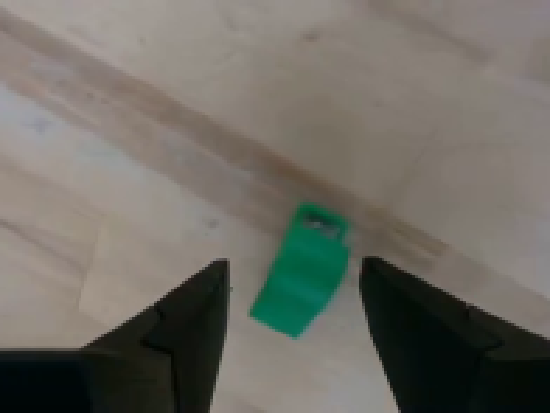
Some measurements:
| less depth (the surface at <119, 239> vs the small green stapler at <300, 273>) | small green stapler at <300, 273> |
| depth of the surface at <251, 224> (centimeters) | 11.7 |
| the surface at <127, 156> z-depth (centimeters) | 11.6 |
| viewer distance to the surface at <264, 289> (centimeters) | 10.2 |
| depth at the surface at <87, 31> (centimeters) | 10.4 |
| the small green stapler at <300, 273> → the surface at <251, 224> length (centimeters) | 2.9 |
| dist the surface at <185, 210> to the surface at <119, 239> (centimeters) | 2.8 |
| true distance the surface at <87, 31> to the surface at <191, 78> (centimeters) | 3.4 |
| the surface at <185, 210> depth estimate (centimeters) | 11.9 |
